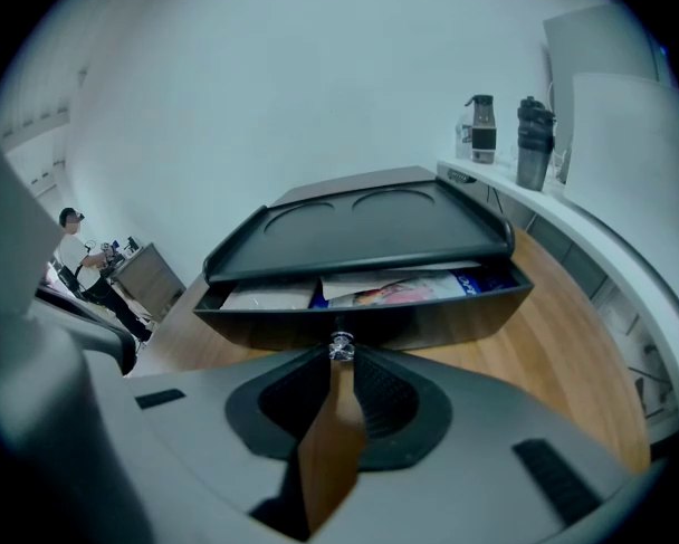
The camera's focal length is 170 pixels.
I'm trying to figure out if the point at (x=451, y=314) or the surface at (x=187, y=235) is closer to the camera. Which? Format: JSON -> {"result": "point at (x=451, y=314)"}
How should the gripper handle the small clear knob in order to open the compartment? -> It should close its jaws gently but firmly around the knob and pull straight outward.
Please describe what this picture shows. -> A gripper is positioned at the clear knob of a dark, partly open box on a wooden table, with a white shelf to the right and a person standing in the background to the left.
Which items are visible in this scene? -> Gripper, dark box with packets, table, bottles, shelf, person, cabinet.
